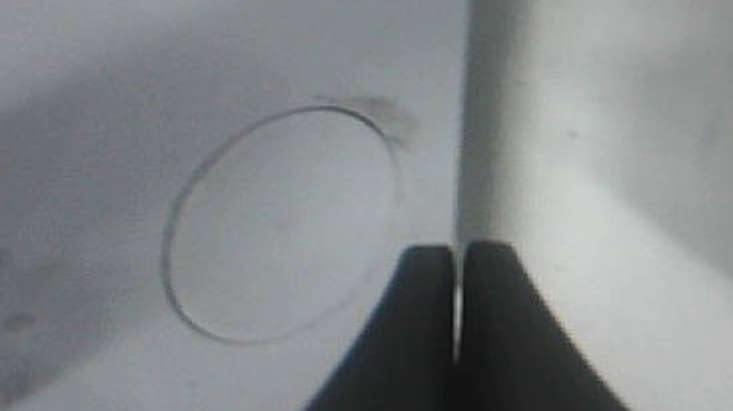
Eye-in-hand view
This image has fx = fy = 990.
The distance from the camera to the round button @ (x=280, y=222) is 136 mm.
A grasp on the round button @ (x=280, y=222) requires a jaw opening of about 36 mm.
